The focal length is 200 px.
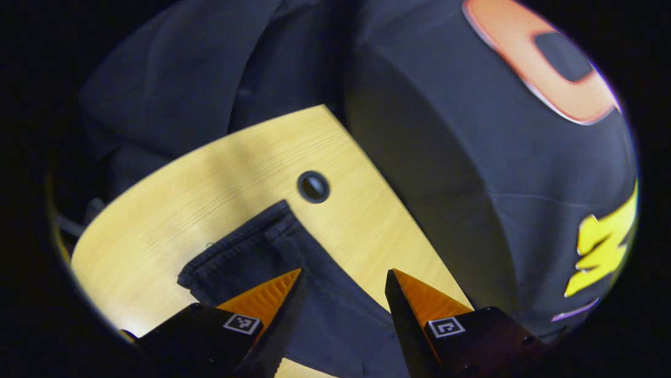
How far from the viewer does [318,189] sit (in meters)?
0.359

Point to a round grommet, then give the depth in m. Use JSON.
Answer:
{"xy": [313, 187], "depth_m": 0.357}

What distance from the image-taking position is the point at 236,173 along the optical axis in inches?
11.34

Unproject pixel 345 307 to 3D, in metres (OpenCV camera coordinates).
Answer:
(0.012, 0.229, 0.281)

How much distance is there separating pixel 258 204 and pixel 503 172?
39.6cm

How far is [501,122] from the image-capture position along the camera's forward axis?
19.2cm

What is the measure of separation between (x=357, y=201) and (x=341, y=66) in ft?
1.053

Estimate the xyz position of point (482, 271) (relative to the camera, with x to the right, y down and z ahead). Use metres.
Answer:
(0.328, 0.211, 0.317)

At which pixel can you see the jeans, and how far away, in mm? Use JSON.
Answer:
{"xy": [330, 316], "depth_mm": 260}

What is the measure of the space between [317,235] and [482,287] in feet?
1.418

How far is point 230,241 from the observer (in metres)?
0.243

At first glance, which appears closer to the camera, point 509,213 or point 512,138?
point 512,138

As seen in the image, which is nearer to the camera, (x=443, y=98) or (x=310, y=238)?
(x=443, y=98)

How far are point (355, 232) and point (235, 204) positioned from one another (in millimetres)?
223

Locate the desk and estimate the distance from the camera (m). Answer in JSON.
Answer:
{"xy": [207, 200], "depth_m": 0.246}

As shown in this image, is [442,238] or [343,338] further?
[442,238]

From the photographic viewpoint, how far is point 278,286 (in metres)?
0.117

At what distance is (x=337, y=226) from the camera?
349 mm

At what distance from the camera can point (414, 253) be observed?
41.5 centimetres

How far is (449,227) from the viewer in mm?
359
